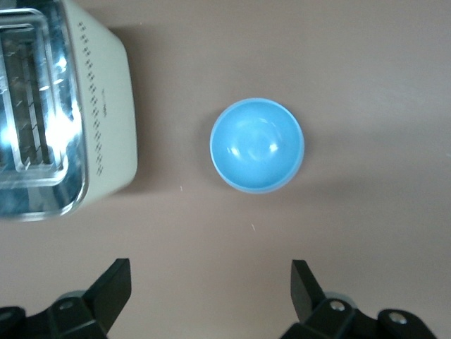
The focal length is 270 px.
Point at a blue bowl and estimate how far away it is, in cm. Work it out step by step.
Location: (257, 138)
Opposite edges: (257, 98), (257, 193)
Span in pixels = 193 − 98 = 95 px
Actual span ≈ 14.1 cm
Distance = focal length × actual span / span in pixels = 270 × 14.1 / 95 = 40.1 cm
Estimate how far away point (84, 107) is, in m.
0.284
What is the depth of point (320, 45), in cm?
41.8
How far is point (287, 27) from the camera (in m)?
0.416
